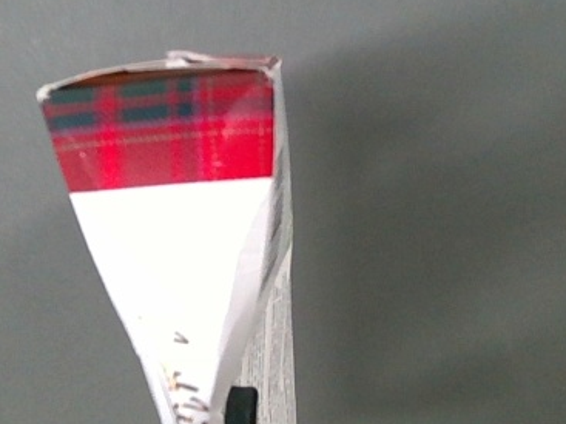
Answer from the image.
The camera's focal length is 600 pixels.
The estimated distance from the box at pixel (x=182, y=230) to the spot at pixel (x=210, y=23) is eight inches.
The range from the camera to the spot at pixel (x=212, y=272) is five inches.
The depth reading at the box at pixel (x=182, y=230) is five inches.
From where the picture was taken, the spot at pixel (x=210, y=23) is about twelve inches away.
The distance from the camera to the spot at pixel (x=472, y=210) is thirteen inches.
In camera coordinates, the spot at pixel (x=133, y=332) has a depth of five inches.
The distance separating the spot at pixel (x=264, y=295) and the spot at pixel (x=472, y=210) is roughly nine inches.
